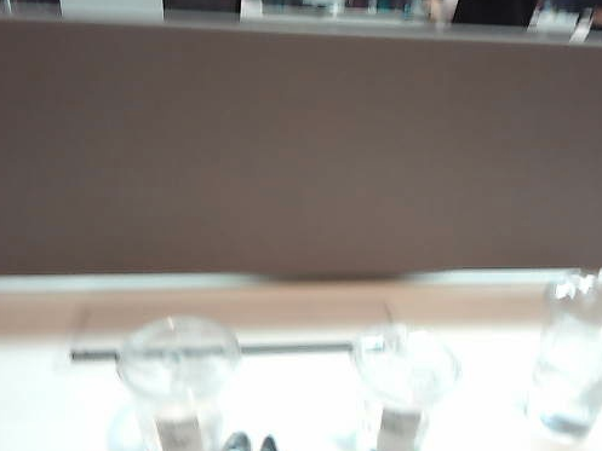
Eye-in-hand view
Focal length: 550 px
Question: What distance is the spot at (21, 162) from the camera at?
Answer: The depth is 60.1 centimetres.

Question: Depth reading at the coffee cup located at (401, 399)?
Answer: About 43.5 centimetres from the camera.

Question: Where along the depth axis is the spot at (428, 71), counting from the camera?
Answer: Approximately 59.2 centimetres.

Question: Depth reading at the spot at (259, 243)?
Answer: About 68.8 centimetres.

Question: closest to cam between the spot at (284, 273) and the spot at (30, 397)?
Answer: The spot at (30, 397) is closer to the camera.

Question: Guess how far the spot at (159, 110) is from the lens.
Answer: Close to 58.5 centimetres.

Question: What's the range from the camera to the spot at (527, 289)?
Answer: I'd say 77.8 centimetres.

